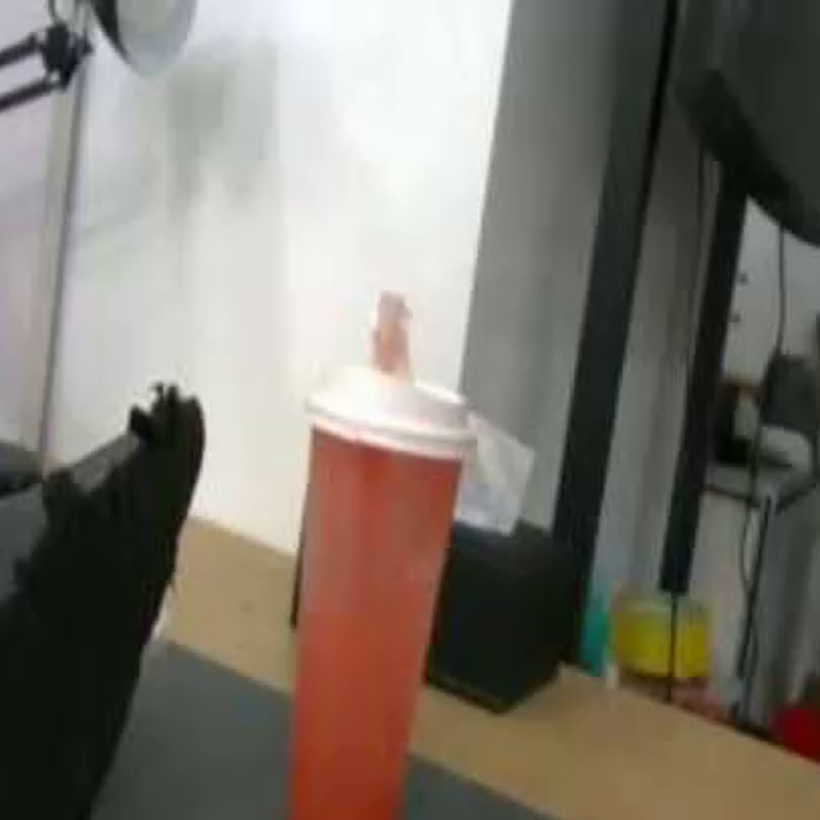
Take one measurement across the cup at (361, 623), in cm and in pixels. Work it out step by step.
Actual size: about 6.6 cm
Endpoints: (300, 620), (432, 628)
Size in pixels = sqrt((432 - 300)^2 + (628 - 620)^2) = 132 px
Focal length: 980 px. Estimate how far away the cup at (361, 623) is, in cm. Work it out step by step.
Distance = focal length * actual size / size in pixels = 980 * 6.6 / 132 = 49.0 cm
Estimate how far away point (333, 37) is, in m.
1.002
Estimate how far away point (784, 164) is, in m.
1.105
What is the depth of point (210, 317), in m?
1.068
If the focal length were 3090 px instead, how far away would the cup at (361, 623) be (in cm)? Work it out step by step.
Distance = focal length * actual size / size in pixels = 3090 * 6.6 / 132 = 154.5 cm
